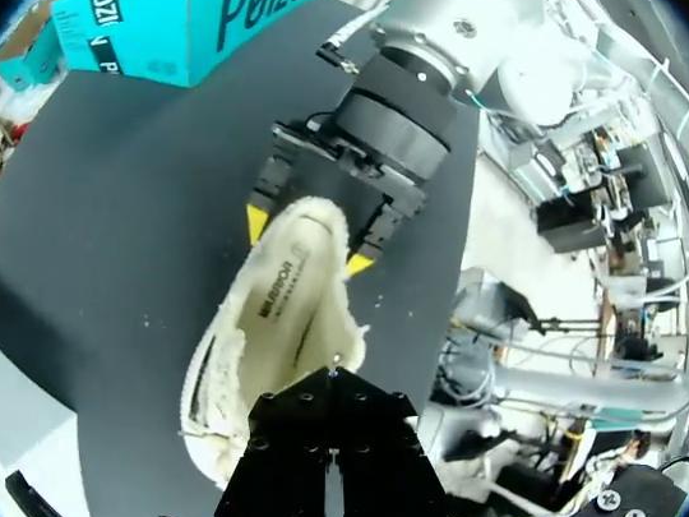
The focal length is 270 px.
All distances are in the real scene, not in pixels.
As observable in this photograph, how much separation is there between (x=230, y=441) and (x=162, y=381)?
3.52 inches

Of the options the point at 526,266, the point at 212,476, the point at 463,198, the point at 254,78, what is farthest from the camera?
the point at 526,266

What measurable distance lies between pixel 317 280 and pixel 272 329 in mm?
58

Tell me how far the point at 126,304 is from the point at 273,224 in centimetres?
15.7

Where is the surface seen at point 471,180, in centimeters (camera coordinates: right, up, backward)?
(20.9, 13.0, -39.8)

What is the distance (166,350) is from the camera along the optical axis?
19.1 cm

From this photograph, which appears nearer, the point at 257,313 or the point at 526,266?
the point at 257,313

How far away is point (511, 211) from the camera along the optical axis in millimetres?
1707

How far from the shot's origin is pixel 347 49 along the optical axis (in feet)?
1.129

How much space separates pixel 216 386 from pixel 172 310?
91mm

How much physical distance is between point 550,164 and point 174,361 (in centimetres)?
208.4

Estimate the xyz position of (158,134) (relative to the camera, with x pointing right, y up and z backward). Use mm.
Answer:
(-195, 136, -215)

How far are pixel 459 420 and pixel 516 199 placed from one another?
1.706 m

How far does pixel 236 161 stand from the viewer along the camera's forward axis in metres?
0.247

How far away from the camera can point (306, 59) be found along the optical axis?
1.010 feet

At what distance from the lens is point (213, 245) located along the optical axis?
227 millimetres

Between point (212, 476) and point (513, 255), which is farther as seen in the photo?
point (513, 255)

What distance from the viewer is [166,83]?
22.3cm

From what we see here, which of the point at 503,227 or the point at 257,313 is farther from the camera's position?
the point at 503,227

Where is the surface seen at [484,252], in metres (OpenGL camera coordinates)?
(0.839, 0.048, -1.470)

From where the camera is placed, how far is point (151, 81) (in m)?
0.214

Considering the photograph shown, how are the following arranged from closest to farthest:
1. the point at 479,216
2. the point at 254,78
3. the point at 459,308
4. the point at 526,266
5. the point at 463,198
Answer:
1. the point at 254,78
2. the point at 463,198
3. the point at 459,308
4. the point at 479,216
5. the point at 526,266

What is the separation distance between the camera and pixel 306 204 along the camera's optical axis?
0.221m
